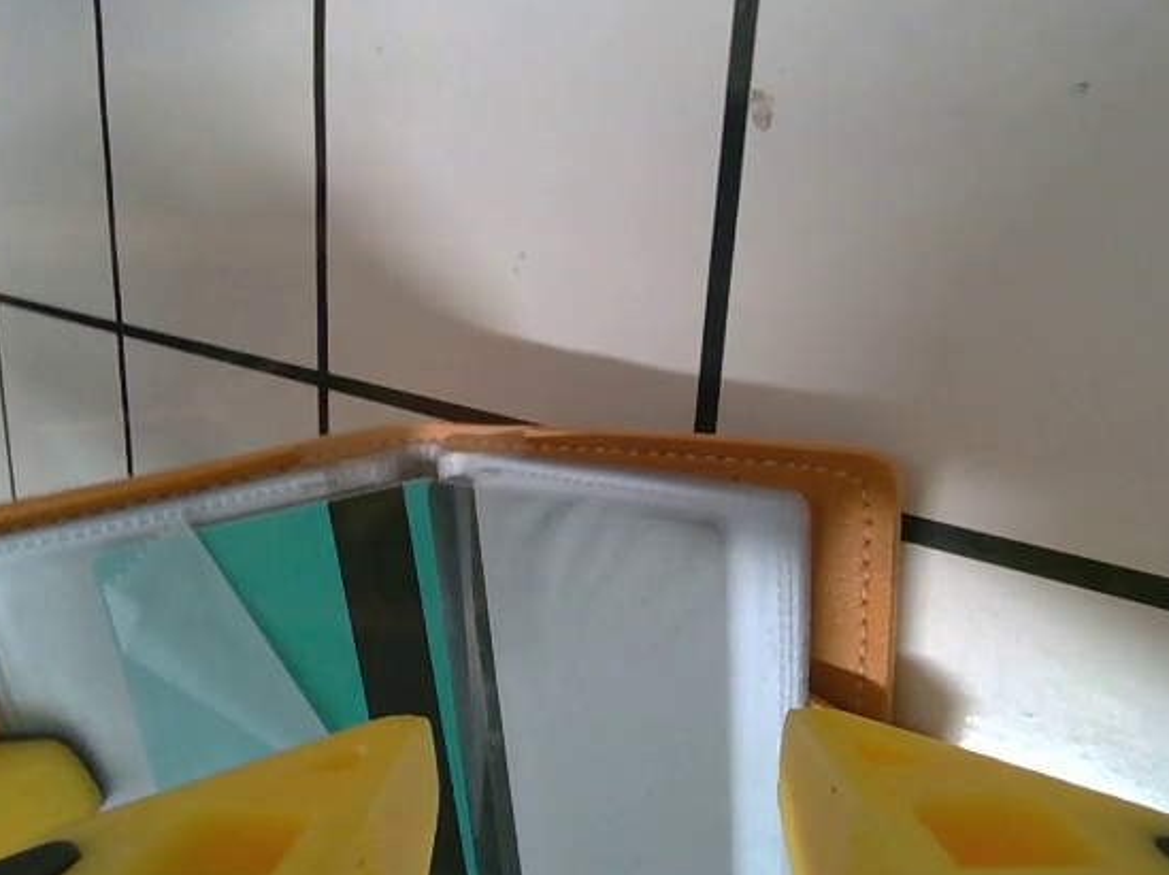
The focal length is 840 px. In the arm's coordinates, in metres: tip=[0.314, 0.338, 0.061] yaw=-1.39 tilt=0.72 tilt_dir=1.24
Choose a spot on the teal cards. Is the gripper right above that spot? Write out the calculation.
Teal cards: pixel (292, 588)
Spot straight below the gripper: (749, 662)
Offset right in the image: about -0.065 m
Offset up in the image: about 0.007 m
Image right, in the arm's axes = (cos(yaw), sin(yaw)) = (cos(-1.39), sin(-1.39)) = (0.180, -0.984)
Image up, in the arm's axes = (-sin(yaw), cos(yaw)) = (0.984, 0.180)
Move = offset right * image right + offset up * image up = -0.065 * (0.180, -0.984) + 0.007 * (0.984, 0.180) = (-0.005, 0.065) m
New position = tip + move = (0.314, 0.338) + (-0.005, 0.065) = (0.309, 0.403) m
Length of the move = sqrt((-0.005)^2 + 0.065^2) = 0.065 m
Lined up (within 0.02 m)? 0.065 >= 0.02, so no
